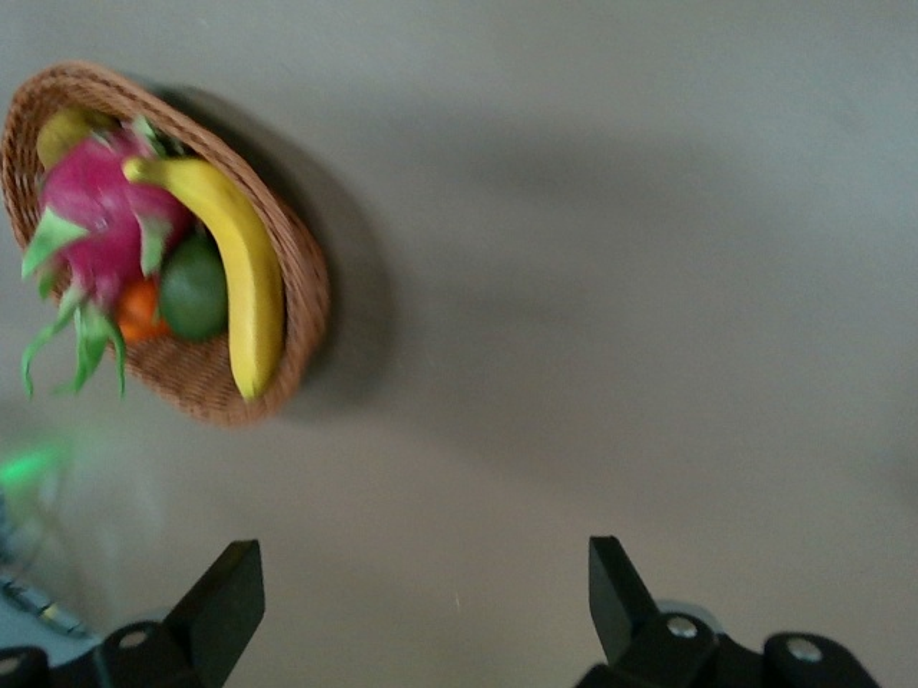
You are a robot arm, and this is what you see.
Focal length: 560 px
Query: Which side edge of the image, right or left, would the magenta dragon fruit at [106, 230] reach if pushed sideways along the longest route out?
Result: Right
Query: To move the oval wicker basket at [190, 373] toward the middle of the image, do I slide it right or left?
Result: Right
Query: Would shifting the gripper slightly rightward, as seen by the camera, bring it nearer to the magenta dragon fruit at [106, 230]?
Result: No
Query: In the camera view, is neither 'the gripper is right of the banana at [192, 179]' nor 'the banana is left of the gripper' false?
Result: Yes
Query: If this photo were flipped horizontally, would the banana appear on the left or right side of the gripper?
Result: Right
